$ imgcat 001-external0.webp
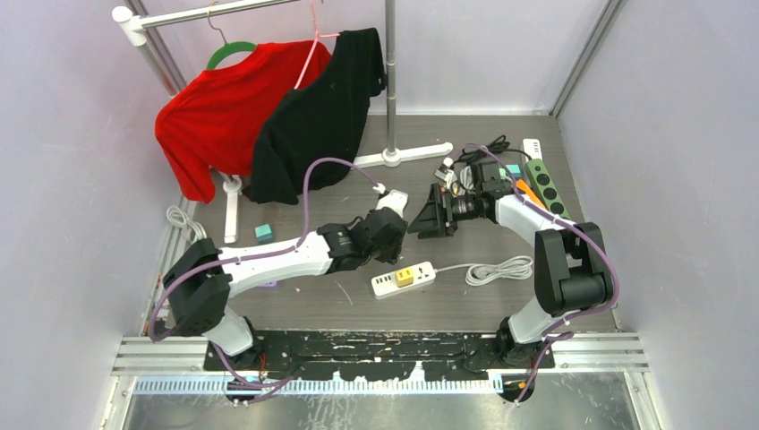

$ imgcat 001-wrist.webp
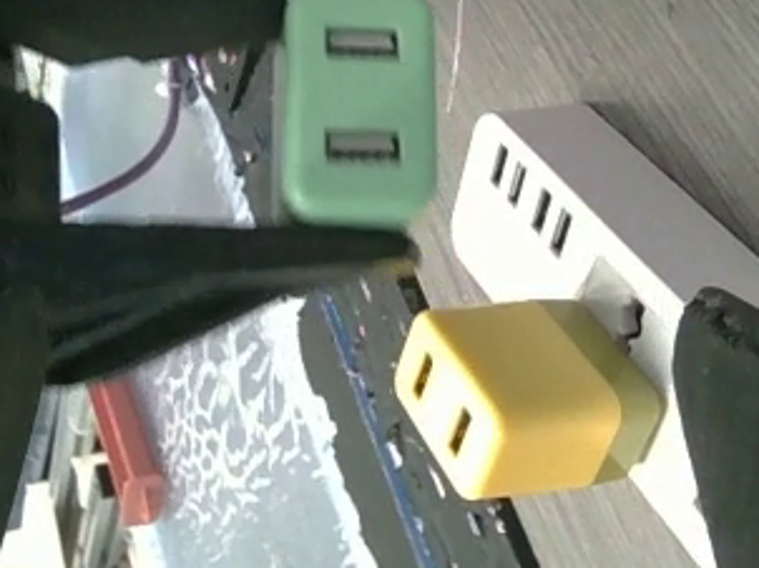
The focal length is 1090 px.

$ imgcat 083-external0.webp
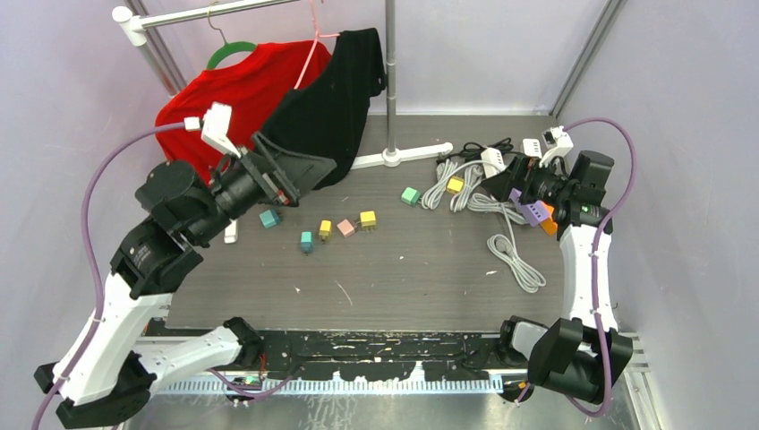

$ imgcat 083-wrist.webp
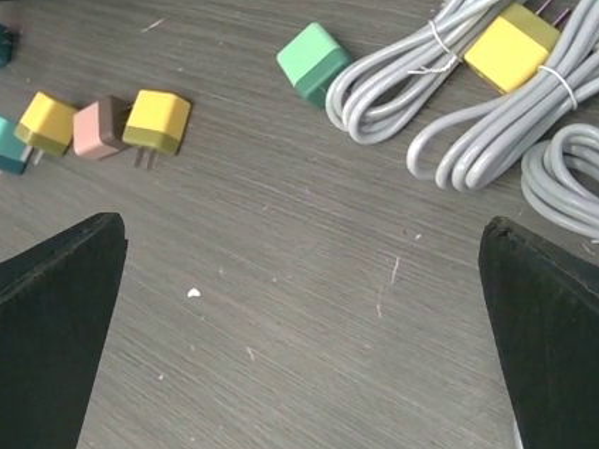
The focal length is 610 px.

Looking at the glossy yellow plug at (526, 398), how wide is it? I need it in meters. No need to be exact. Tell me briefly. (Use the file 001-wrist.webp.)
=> Best guess: 0.06 meters.
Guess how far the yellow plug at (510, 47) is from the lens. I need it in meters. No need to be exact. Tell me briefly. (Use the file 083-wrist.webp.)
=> 0.35 meters from the camera.
